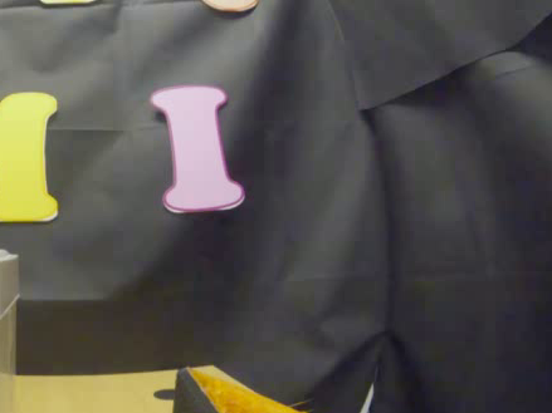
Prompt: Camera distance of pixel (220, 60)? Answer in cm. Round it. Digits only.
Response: 84

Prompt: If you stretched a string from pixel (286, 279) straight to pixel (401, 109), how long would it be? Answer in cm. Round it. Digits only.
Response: 48

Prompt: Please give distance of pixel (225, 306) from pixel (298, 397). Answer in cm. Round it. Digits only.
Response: 32

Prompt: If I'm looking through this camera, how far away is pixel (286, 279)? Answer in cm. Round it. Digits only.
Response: 83

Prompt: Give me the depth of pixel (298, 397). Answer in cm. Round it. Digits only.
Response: 84

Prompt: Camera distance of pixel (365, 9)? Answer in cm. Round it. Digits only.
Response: 88

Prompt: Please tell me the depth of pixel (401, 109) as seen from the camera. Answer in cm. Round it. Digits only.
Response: 86

